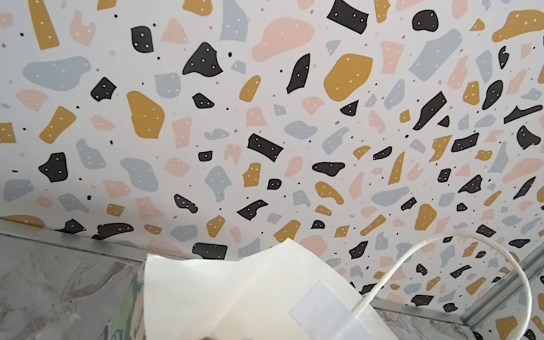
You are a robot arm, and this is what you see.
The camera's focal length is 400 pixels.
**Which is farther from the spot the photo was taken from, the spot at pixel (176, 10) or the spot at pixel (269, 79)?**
The spot at pixel (269, 79), I'd say.

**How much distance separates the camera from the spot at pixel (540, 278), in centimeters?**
About 84.7 centimeters.

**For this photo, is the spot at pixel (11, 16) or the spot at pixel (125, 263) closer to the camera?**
Looks like the spot at pixel (11, 16).

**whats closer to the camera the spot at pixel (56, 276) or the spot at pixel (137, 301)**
Closer: the spot at pixel (137, 301)

